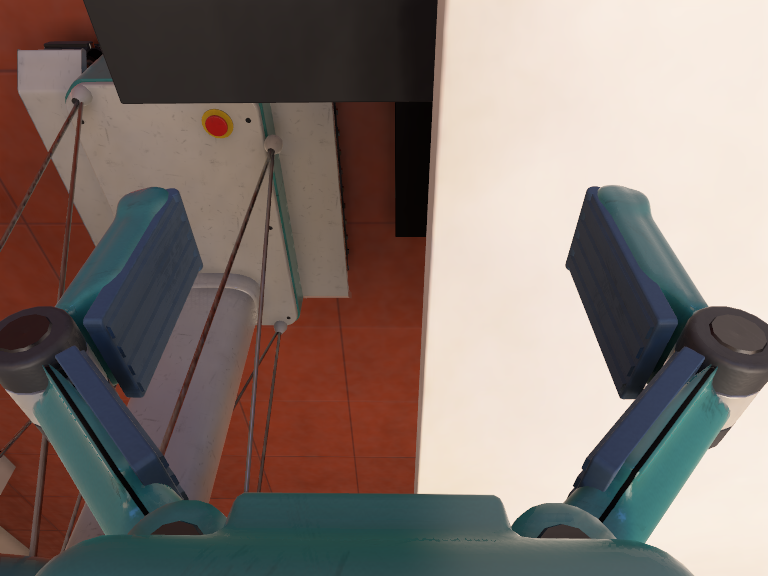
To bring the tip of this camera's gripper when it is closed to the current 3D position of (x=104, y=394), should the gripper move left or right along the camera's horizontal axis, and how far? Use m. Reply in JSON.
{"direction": "left", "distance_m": 0.044}

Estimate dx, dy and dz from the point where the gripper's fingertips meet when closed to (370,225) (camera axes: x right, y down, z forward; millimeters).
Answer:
(-30, -126, 1081)

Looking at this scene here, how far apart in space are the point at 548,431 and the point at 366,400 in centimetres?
138.7

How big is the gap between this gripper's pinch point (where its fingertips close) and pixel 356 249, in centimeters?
113.5

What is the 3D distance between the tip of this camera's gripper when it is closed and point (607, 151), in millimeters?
117

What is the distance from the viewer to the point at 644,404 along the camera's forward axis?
0.268 ft

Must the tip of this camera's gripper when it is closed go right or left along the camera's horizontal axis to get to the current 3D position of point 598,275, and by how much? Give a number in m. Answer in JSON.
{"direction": "right", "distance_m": 0.048}

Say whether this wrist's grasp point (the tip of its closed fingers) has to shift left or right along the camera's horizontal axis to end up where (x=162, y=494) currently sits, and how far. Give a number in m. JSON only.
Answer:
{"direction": "left", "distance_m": 0.032}

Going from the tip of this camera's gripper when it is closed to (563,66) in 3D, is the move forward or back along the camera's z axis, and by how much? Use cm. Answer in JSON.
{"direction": "forward", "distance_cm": 4.8}

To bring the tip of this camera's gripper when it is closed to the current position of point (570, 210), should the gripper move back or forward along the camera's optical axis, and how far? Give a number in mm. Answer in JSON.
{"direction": "forward", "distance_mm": 89}

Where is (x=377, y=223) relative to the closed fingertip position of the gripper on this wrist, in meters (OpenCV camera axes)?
(-0.014, -0.130, 1.077)

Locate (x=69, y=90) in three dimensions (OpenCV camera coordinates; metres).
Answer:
(-0.469, -0.294, 0.797)

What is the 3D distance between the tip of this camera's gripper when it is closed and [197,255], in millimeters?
49

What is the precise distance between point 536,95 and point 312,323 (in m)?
1.293

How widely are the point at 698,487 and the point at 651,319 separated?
37.4cm

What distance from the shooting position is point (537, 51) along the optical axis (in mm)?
180

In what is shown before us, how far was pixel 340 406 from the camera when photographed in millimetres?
1721

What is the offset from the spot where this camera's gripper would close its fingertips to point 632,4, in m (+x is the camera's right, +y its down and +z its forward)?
(0.079, -0.074, 0.034)

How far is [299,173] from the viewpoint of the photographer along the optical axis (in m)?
0.948

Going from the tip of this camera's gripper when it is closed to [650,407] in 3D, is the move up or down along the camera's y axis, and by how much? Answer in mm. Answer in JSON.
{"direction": "down", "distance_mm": 34}
